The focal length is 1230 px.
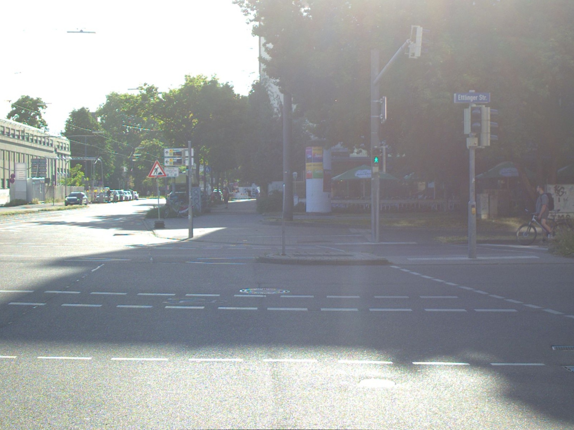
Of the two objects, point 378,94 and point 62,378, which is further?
point 378,94

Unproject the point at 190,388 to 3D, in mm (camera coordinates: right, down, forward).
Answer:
(-772, 1379, 9843)

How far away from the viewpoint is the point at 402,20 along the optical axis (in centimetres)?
4416

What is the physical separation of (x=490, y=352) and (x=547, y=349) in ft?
2.25

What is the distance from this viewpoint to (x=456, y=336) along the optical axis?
13805 mm

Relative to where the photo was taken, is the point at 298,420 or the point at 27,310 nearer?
the point at 298,420

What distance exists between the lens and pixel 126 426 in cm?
828

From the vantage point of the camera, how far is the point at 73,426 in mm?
8123

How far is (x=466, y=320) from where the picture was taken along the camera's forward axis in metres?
15.4

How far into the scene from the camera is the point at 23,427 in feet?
26.9

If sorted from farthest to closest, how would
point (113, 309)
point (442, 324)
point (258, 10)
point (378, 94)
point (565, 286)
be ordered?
point (258, 10)
point (378, 94)
point (565, 286)
point (113, 309)
point (442, 324)

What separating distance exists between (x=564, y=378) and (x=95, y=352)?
4406 mm

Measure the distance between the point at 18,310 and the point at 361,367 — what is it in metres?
5.99

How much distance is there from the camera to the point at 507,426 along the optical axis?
853cm

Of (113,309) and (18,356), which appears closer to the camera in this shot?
(18,356)

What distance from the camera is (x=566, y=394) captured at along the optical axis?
9.97 meters

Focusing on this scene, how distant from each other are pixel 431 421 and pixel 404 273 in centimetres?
1386

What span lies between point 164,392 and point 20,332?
436cm

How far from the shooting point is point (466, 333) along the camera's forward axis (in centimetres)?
1413

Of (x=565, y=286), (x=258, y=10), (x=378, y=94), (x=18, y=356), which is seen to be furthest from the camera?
(x=258, y=10)

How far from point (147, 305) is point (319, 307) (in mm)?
2349

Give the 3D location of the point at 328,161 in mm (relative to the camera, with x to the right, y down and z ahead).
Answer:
(2236, -2884, 66351)

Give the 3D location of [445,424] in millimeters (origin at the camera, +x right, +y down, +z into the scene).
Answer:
(1100, 1447, 8553)
